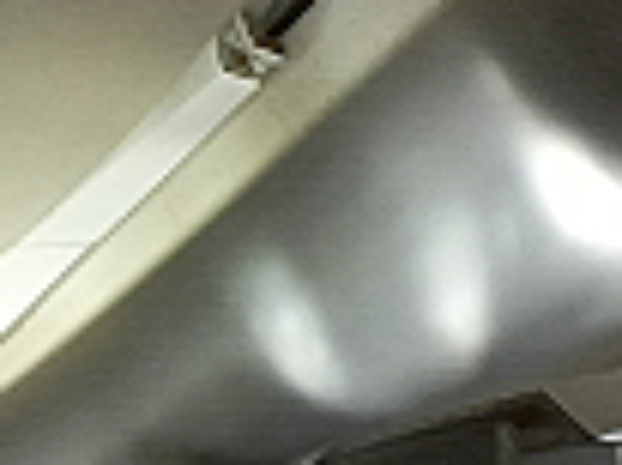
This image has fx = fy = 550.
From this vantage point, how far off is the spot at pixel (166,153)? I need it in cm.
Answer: Roughly 83.1 cm from the viewpoint.
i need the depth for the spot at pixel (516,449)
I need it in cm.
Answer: About 39.2 cm.
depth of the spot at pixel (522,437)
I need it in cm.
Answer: Maybe 39.5 cm.
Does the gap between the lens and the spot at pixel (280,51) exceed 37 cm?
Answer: yes
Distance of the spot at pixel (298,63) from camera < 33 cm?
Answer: no
